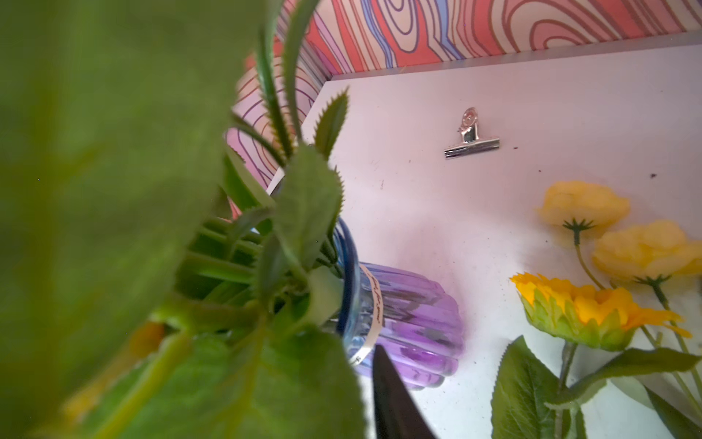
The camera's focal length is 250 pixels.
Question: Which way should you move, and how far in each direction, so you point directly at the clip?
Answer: Needs 172 mm to the right and 29 mm up to point at the clip.

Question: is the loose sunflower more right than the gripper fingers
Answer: Yes.

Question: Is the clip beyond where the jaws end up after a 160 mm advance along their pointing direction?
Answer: Yes.

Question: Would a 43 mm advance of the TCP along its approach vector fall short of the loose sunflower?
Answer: Yes.

